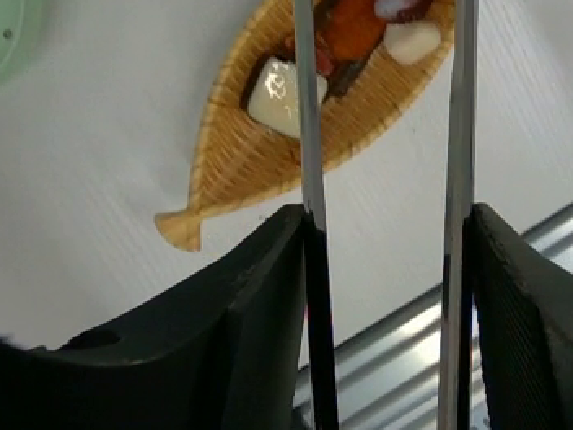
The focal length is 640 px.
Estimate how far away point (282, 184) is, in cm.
38.6
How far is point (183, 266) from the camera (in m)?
0.424
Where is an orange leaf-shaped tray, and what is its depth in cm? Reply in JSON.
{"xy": [248, 163], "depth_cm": 39.5}
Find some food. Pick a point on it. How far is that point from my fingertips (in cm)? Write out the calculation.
Where the fingertips would meet: pixel (385, 218), depth ≈ 14.9 cm
Food: pixel (414, 41), depth ≈ 39.2 cm
Ahead = object depth − fingertip depth = 39.2 − 14.9 = 24.3 cm
Right of the fingertips ≈ 1.9 cm
Down from the fingertips ≈ -7.7 cm
Total distance = √(ahead² + right² + down²) = √(24.3² + 1.9² + (-7.7)²) = 25.6 cm
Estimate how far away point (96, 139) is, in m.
0.398
